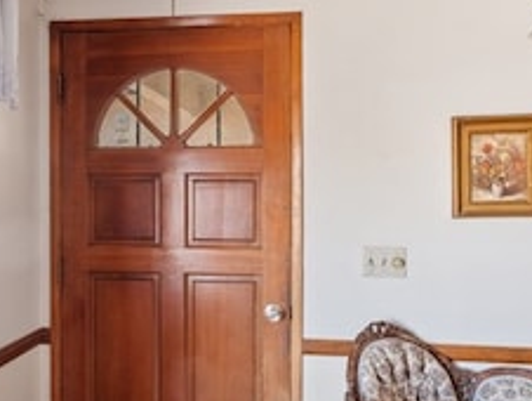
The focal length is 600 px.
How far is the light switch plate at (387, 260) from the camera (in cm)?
232.4
